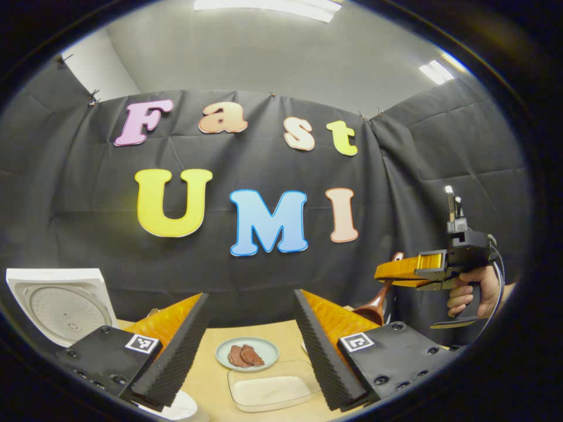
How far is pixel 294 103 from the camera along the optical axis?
99.7cm

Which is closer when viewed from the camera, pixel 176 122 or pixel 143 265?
pixel 143 265

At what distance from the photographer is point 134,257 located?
605mm

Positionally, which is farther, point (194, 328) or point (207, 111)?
point (207, 111)

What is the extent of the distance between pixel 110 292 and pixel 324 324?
0.965 metres

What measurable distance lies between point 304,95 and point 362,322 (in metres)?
2.855

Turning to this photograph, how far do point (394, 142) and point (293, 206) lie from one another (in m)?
0.849

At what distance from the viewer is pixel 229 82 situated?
1.907 m

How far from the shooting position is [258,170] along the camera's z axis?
0.847m

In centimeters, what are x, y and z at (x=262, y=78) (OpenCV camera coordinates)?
(-14.5, -198.2, 187.7)

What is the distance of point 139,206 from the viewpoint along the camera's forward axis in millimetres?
635

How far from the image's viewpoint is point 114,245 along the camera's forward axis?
0.572 m

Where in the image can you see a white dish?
(181, 407)

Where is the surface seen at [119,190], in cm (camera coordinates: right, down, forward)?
(-73.3, -11.5, 62.1)

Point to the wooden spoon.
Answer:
(376, 306)

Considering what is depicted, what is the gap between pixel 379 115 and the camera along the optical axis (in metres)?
1.064

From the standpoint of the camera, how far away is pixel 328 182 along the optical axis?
95.7 cm

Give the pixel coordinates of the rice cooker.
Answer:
[61, 305]

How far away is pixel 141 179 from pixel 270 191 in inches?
23.58

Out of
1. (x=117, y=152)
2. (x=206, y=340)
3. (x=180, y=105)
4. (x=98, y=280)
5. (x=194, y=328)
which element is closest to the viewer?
(x=194, y=328)
